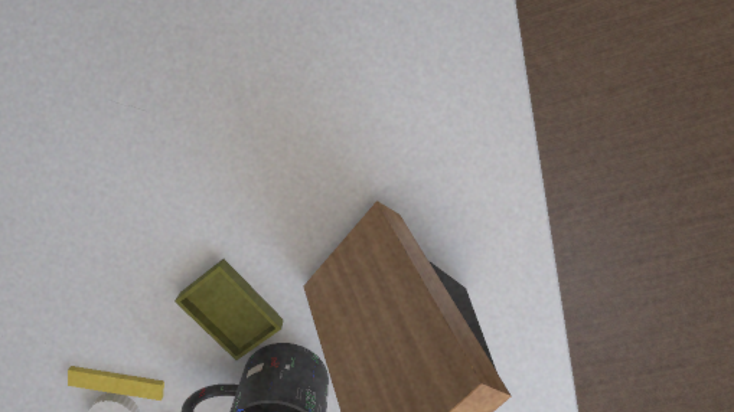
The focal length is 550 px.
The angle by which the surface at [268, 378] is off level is 89°.
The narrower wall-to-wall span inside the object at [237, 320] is 44 mm.
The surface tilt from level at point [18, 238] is 0°.
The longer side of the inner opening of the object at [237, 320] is 66 mm.
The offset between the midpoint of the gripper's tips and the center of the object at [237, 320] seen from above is 148 mm.
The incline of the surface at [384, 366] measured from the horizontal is 70°.
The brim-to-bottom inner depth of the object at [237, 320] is 11 mm.
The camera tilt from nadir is 20°.
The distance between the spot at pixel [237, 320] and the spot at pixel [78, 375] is 155 mm.
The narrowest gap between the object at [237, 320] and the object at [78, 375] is 76 mm.
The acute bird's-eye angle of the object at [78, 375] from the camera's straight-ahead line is 77°.
